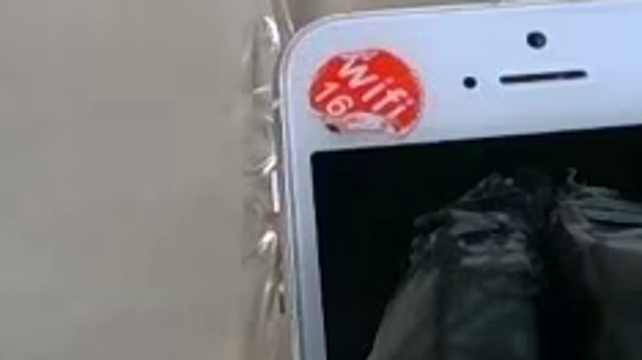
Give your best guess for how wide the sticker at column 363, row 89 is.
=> 12mm.
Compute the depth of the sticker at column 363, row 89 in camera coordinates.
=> 114mm.
